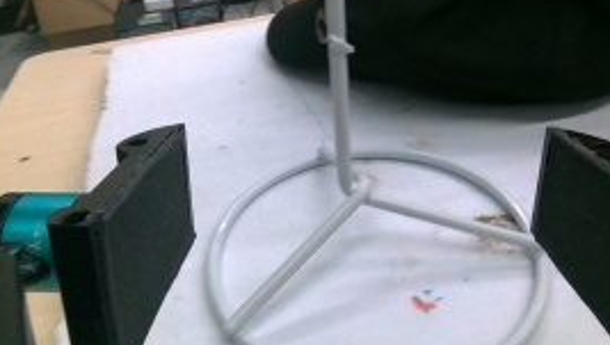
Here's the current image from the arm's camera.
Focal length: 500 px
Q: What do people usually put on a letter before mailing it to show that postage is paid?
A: A stamp
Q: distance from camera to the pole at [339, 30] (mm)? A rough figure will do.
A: Around 164mm.
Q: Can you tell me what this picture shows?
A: A white wire stand with a round base and an upright rod sits between two black gripper jaws, with a dark, cap-like object behind it.
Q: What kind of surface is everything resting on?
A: A wooden table with a stained white covering
